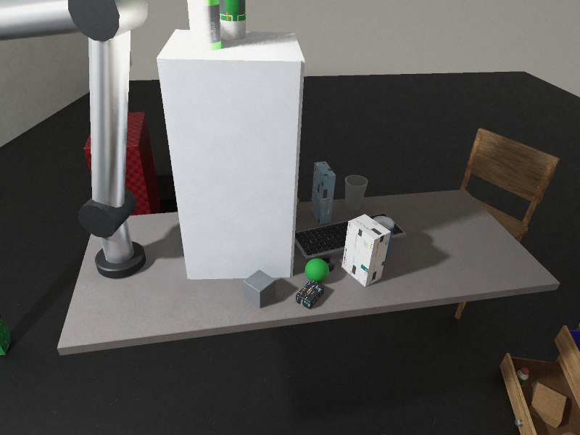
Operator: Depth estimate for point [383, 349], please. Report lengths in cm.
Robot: 208.1 cm
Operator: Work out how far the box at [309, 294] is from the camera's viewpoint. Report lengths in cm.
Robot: 110.5 cm
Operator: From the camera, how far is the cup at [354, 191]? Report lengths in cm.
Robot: 142.9 cm
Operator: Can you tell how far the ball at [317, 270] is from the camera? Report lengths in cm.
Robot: 114.2 cm
